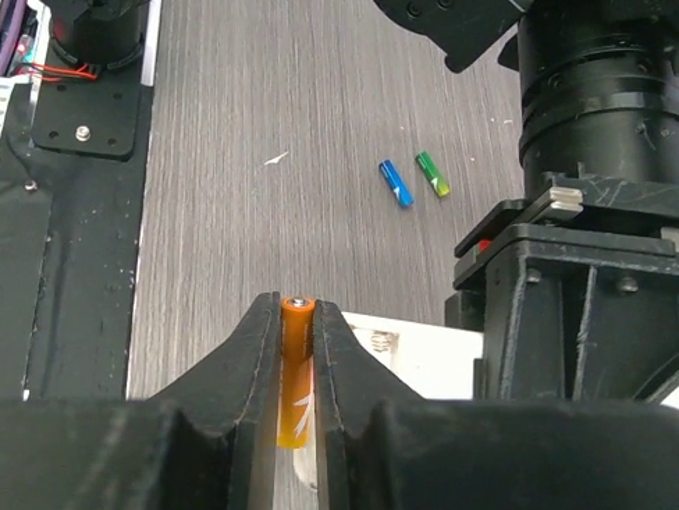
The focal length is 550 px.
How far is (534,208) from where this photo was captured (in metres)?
0.164

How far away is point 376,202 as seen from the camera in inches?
17.94

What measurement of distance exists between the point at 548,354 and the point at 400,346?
4.3cm

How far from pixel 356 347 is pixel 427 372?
0.232 ft

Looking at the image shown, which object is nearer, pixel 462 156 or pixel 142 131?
pixel 142 131

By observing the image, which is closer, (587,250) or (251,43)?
(587,250)

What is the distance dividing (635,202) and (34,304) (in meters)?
0.339

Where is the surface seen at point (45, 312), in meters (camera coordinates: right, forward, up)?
(-0.191, 0.343, -0.038)

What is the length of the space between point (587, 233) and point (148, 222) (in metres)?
0.308

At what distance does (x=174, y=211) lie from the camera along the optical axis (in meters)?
0.396

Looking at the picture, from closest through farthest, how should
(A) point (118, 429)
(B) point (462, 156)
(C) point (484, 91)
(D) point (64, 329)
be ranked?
1. (A) point (118, 429)
2. (D) point (64, 329)
3. (B) point (462, 156)
4. (C) point (484, 91)

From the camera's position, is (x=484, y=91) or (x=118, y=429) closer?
(x=118, y=429)

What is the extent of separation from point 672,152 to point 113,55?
36.1 cm

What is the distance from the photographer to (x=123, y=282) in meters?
0.366

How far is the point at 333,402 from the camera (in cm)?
7.8

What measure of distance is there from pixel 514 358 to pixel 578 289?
0.028 metres

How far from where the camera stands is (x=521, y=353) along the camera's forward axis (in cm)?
16.0

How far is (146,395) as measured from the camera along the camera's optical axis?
350 millimetres

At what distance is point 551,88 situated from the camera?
0.204 meters

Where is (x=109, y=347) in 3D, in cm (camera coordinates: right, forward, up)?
(-15.2, 35.1, -6.1)

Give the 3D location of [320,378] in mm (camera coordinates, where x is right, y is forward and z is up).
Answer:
(-3, 89, -20)

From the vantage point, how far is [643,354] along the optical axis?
0.168 m

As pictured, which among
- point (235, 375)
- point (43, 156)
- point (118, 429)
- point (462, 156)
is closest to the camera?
point (118, 429)
